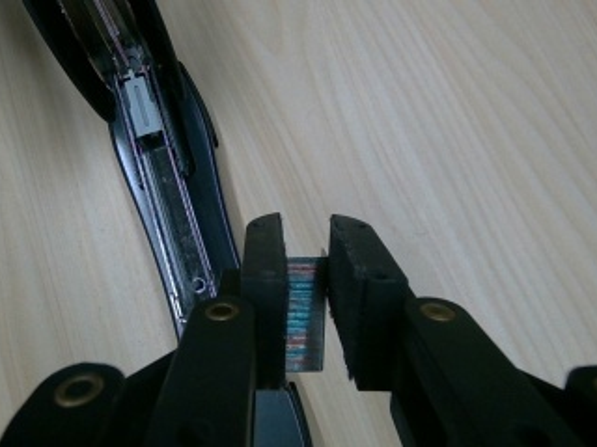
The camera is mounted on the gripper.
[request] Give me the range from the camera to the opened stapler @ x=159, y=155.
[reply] 18.6 centimetres
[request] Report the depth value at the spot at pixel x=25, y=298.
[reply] 20.4 centimetres
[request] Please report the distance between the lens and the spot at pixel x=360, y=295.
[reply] 7.7 centimetres
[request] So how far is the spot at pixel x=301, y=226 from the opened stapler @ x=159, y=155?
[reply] 8.0 centimetres
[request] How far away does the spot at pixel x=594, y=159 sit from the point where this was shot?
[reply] 22.9 centimetres
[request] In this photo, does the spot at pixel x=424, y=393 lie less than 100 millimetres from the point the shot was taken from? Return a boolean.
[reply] true
